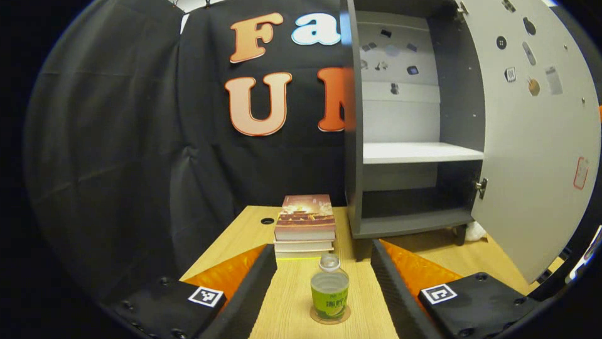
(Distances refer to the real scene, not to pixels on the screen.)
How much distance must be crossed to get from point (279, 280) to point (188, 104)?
38.10 inches

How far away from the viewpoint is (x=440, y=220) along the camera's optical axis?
415 mm

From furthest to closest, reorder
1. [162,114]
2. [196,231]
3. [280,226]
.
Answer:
[196,231] → [162,114] → [280,226]

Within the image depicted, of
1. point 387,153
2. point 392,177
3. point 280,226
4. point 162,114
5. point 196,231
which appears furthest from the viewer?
point 196,231

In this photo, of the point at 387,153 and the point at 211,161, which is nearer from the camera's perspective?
the point at 387,153

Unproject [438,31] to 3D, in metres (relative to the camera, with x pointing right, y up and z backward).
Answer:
(0.501, 0.577, -0.441)

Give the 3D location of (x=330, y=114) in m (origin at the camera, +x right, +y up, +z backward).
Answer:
(0.126, 0.272, -0.834)

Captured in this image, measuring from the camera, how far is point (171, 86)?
0.778 metres

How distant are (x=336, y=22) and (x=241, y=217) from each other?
3.694 feet

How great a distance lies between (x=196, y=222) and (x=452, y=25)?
145.6 centimetres

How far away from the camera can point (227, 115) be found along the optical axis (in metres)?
0.921

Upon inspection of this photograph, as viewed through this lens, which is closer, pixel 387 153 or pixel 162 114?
pixel 387 153

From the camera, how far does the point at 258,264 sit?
0.119m

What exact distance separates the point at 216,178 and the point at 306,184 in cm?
48.6

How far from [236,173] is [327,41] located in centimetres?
85.6

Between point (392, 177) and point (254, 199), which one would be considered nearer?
point (392, 177)

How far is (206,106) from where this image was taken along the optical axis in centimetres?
92.8

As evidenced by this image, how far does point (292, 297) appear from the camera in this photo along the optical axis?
40.0cm

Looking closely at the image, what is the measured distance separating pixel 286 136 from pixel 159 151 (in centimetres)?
60.5

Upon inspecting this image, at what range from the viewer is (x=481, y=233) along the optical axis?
15.96 inches

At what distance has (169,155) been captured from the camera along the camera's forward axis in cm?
80.3

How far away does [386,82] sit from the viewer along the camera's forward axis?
607 mm

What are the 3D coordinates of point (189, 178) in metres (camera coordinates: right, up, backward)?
(-0.571, -0.064, -0.920)
